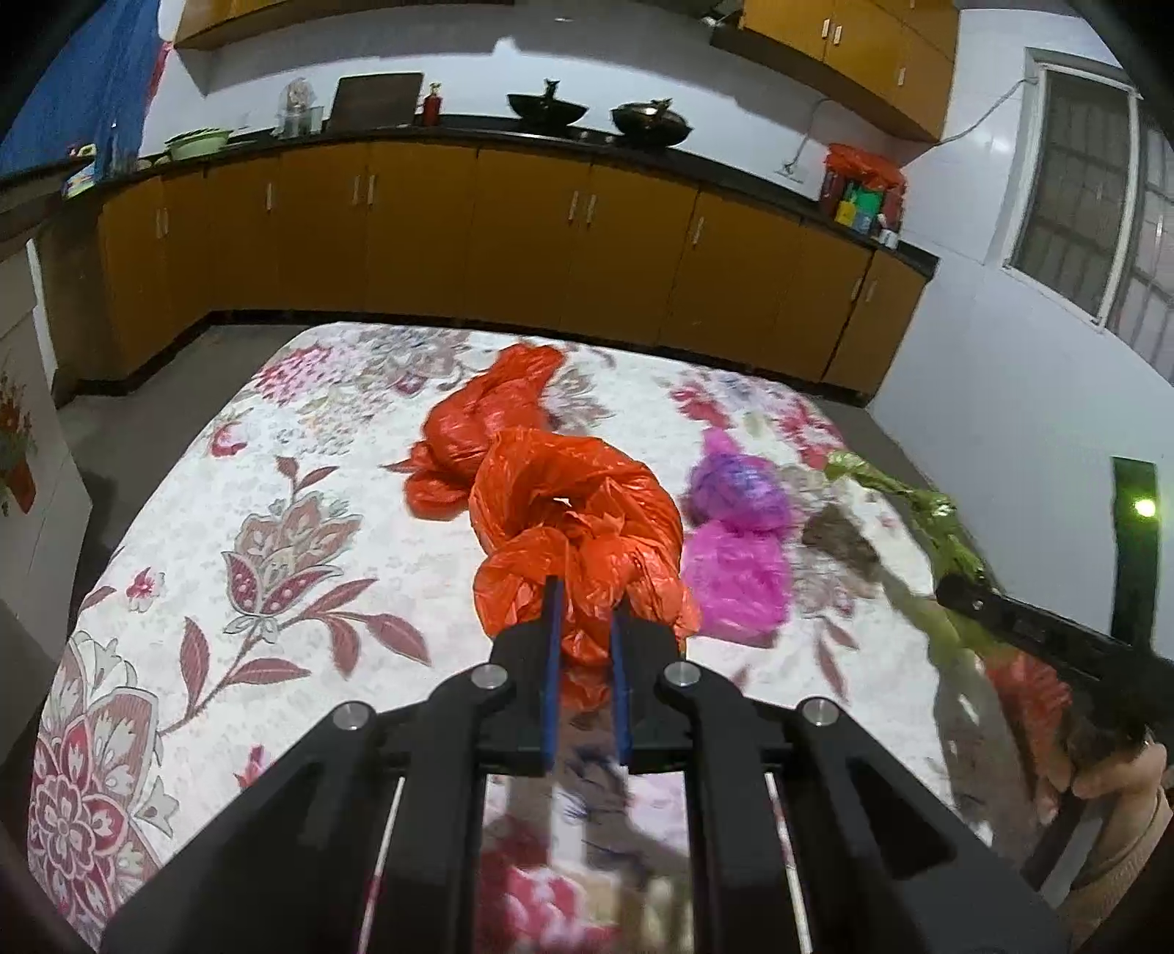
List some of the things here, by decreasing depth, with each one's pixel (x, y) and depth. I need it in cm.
- wooden cabinet: [883, 310]; 155.3 cm
- wooden cabinet: [825, 276]; 147.2 cm
- wooden cabinet: [737, 258]; 144.0 cm
- wooden cabinet: [631, 227]; 136.2 cm
- wooden cabinet: [527, 208]; 129.6 cm
- wooden cabinet: [420, 197]; 122.4 cm
- wooden cabinet: [321, 202]; 116.5 cm
- wooden cabinet: [235, 235]; 115.2 cm
- pink plastic bag: [742, 491]; 23.2 cm
- pink plastic bag: [740, 583]; 20.2 cm

